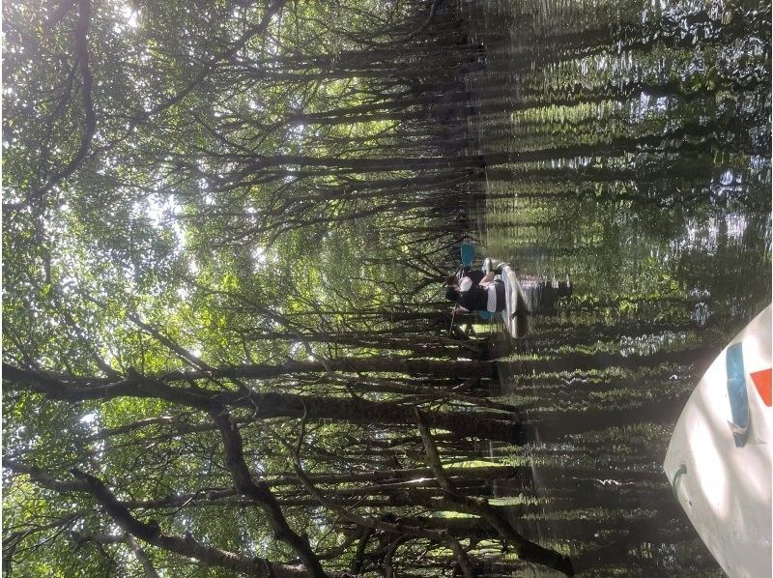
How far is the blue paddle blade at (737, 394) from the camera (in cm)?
202.0
